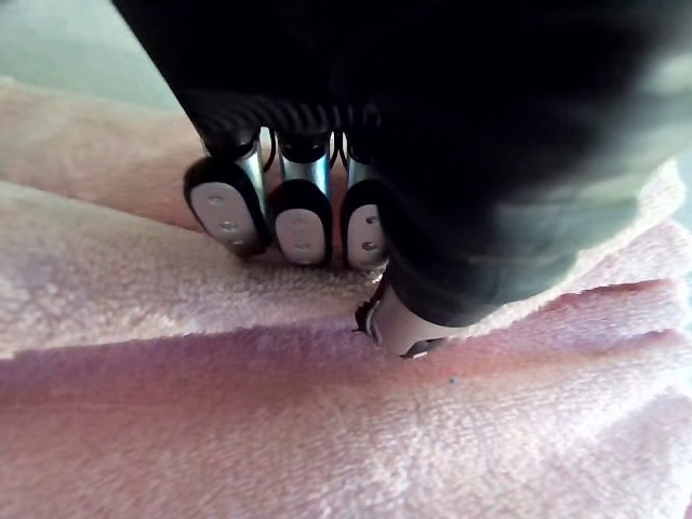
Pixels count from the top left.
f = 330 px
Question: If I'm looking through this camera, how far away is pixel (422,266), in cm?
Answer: 8.1 cm from the camera.

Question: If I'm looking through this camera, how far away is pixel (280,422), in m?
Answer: Depth: 0.101 m.

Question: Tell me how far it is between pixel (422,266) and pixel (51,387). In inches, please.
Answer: Looks like 5.0 in.

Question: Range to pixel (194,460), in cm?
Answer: Its depth is about 10.0 cm.

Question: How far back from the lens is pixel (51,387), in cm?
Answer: Around 10.7 cm.

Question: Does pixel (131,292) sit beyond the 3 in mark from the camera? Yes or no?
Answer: Yes.

